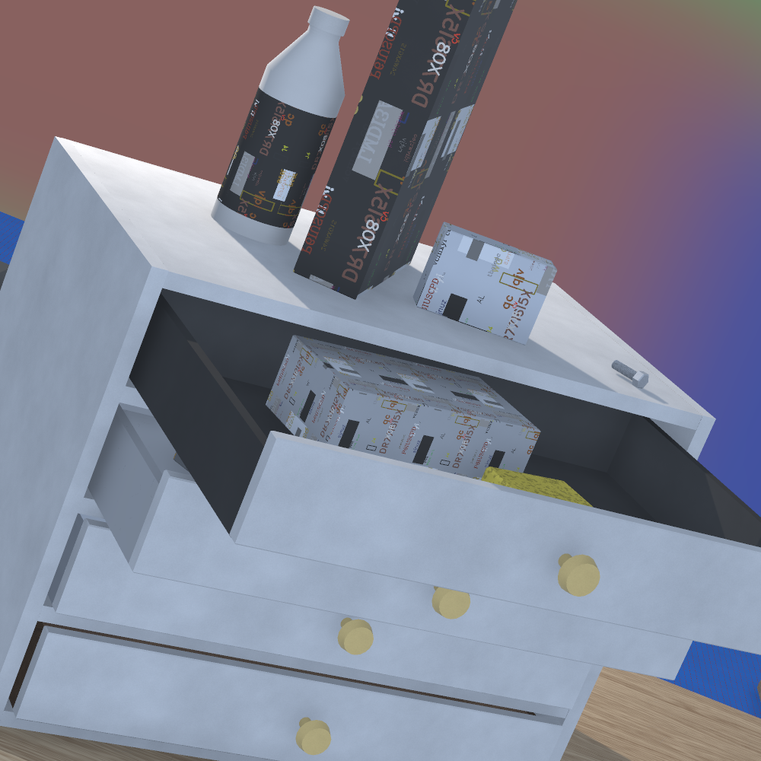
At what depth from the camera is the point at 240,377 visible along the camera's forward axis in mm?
1633

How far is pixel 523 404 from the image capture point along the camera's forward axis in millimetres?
1732

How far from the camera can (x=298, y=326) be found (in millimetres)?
1633

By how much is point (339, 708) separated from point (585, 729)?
0.41 meters

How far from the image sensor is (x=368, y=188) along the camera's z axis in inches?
63.59

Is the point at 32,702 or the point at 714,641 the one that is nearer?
the point at 714,641

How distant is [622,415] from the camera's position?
1.77 meters

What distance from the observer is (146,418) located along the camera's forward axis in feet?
5.76

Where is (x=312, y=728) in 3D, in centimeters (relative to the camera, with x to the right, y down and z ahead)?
(-5.2, 26.7, 165.4)

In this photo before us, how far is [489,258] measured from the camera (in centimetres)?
168.2

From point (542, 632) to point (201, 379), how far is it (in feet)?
1.14

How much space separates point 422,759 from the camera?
1738mm

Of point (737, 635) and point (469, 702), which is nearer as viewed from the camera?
point (737, 635)

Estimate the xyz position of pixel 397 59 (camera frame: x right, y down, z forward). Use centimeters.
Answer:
(1.3, -23.7, 159.2)

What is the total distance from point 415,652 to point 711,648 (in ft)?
11.38

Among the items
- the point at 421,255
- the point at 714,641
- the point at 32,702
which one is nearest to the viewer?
the point at 714,641

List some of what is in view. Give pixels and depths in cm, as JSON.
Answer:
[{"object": "bolt", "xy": [632, 374], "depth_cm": 172.4}]

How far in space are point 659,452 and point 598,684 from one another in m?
0.49
